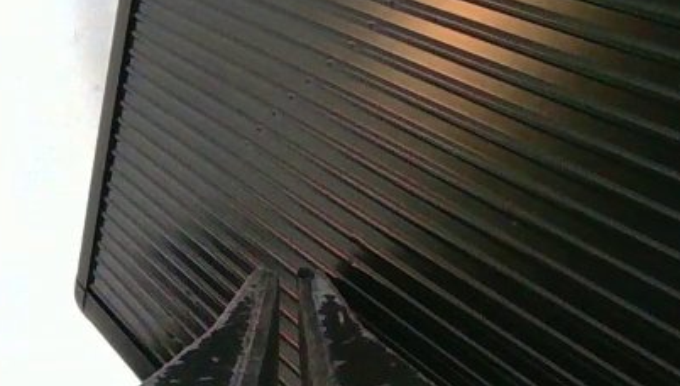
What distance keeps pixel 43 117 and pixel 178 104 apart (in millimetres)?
234

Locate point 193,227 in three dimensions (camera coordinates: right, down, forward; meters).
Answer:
(-0.038, 0.009, 0.184)

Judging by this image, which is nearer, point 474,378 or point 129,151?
point 474,378

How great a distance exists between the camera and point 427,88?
130 mm

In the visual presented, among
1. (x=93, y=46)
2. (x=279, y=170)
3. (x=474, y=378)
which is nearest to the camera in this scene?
(x=474, y=378)

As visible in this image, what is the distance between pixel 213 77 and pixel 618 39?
0.321 feet

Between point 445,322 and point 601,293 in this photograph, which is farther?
point 445,322

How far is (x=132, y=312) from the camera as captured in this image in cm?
21.0

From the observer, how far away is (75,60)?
35.5cm

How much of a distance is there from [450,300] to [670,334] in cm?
3.6

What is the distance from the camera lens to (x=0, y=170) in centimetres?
43.5

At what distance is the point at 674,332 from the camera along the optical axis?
10.4 centimetres

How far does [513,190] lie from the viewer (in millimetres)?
118

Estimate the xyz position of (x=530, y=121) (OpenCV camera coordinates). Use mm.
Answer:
(29, -11, 116)

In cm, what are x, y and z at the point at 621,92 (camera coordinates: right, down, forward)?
(4.0, -1.4, 10.6)

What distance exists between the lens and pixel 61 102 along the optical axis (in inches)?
14.50

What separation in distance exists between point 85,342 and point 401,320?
10.86 inches

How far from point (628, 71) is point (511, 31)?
0.020 metres

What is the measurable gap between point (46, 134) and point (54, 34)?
0.176 ft

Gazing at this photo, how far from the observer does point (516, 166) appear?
11.8 centimetres

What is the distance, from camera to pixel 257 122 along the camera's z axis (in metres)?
0.163

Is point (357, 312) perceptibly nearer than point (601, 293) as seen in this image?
No

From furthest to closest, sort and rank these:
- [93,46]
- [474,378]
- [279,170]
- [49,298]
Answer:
[49,298], [93,46], [279,170], [474,378]
